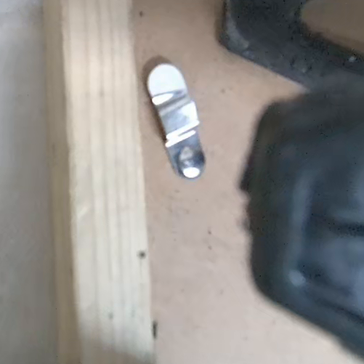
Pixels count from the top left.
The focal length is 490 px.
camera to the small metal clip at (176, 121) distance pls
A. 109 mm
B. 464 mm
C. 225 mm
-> A.
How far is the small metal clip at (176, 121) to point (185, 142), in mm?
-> 5 mm.
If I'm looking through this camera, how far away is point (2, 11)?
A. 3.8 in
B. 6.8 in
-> A.
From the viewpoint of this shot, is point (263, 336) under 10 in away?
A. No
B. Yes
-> B.
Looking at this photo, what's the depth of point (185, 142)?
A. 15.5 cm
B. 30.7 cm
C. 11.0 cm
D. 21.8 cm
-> C.
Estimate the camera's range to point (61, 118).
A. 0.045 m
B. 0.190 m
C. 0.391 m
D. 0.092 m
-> D.
